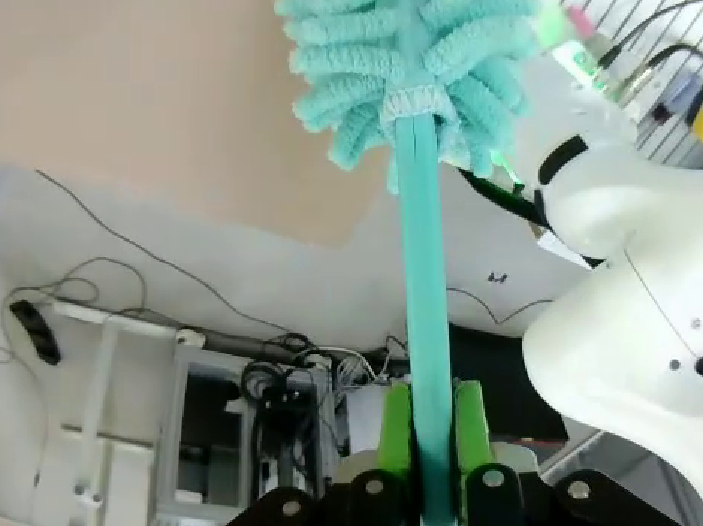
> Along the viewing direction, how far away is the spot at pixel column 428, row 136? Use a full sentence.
The spot at pixel column 428, row 136 has a depth from the camera of 12.5 cm.
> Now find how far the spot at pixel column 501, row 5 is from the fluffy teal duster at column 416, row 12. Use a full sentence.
In the real scene, the fluffy teal duster at column 416, row 12 and the spot at pixel column 501, row 5 are separated by 2.4 cm, point to point.
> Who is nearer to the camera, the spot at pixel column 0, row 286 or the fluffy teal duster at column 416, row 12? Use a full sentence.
Of the two, the spot at pixel column 0, row 286 and the fluffy teal duster at column 416, row 12, the one nearest the camera is the fluffy teal duster at column 416, row 12.
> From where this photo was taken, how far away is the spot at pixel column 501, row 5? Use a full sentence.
From where the picture was taken, the spot at pixel column 501, row 5 is about 12.8 cm away.
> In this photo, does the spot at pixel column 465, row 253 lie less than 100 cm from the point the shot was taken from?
no
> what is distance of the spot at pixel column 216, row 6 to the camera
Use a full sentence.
The z-distance from the camera to the spot at pixel column 216, row 6 is 39.7 cm.
